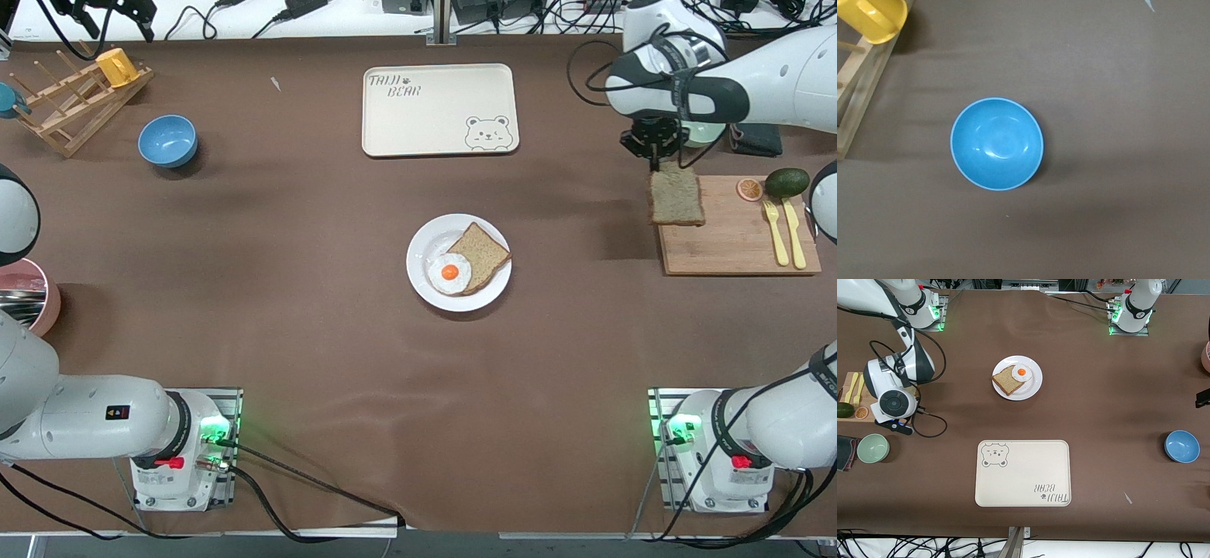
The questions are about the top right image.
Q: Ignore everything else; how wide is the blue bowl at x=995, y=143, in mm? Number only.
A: 135
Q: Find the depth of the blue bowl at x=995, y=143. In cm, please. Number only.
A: 51.0
